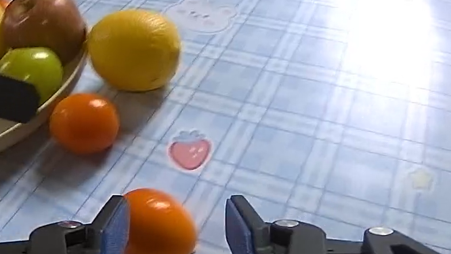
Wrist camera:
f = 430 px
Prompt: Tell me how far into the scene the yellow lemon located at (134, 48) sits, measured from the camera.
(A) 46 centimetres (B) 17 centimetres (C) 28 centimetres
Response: C

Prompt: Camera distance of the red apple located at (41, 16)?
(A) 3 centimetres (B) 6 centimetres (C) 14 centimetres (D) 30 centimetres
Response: D

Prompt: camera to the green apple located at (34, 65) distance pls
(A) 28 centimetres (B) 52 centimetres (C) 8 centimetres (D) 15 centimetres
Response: A

